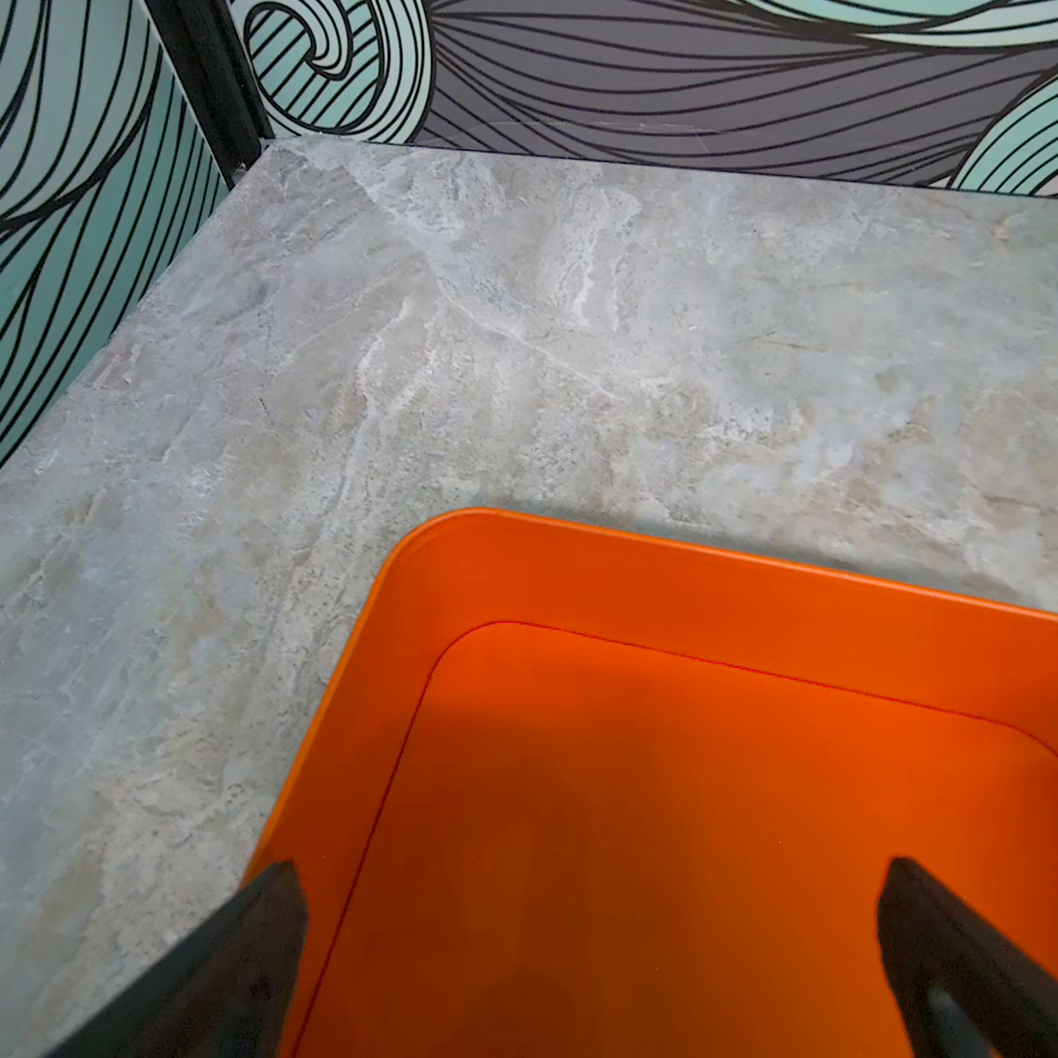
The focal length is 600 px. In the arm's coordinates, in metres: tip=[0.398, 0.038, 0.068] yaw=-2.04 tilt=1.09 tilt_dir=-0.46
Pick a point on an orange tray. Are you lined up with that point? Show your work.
Orange tray: pixel (635, 747)
Where the gripper would land if lowered straight down: (588, 925)
Gap right in the picture ~ 0.012 m
Gap up in the picture ~ 0.040 m
Picture right, in the arm's axes = (cos(yaw), sin(yaw)) = (cos(-2.04), sin(-2.04)) = (-0.452, -0.892)
Picture up, in the arm's axes = (-sin(yaw), cos(yaw)) = (0.892, -0.452)
Move = gap right * picture right + gap up * picture up = 0.012 * (-0.452, -0.892) + 0.040 * (0.892, -0.452) = (0.030, -0.029) m
New position = tip + move = (0.398, 0.038) + (0.030, -0.029) = (0.428, 0.009) m
Length of the move = sqrt(0.030**2 + (-0.029)**2) = 0.042 m
Lined up (within 0.02 m)? 0.042 >= 0.02, so no
